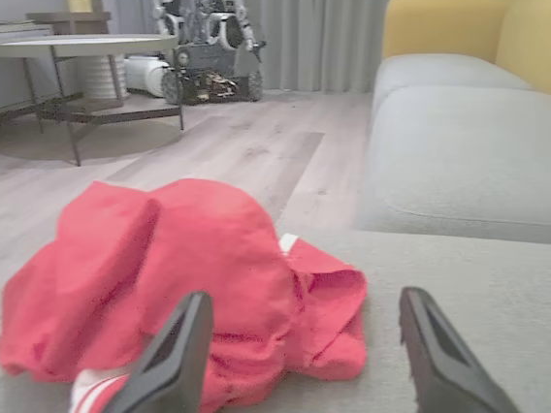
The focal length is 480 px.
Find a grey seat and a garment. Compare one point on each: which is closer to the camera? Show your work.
Grey seat: at (499, 166), depth ≈ 73.0 cm
Garment: at (149, 245), depth ≈ 24.1 cm
Compare the depths: 24.1 < 73.0
Answer: garment
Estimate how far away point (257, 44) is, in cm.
321.8
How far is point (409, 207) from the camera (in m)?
0.666
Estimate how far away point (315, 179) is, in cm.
179.3
